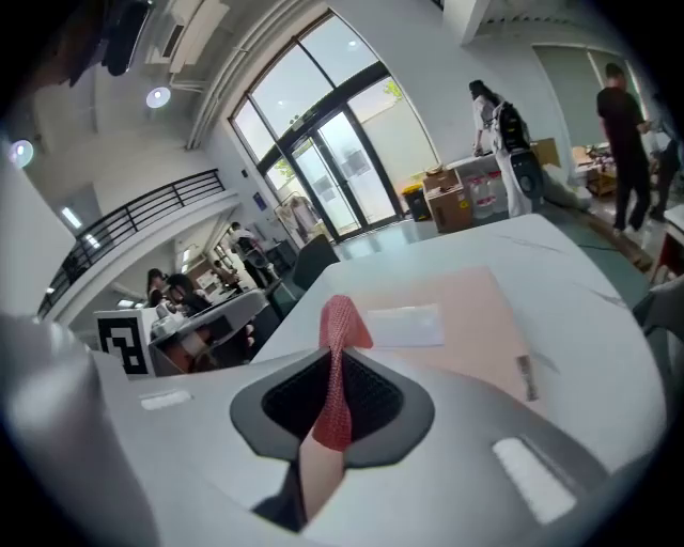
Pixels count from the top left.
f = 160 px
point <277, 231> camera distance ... 4.00 metres
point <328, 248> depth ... 1.21 metres
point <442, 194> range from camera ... 1.60 metres
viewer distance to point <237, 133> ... 2.88 metres
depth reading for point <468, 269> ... 0.25 metres
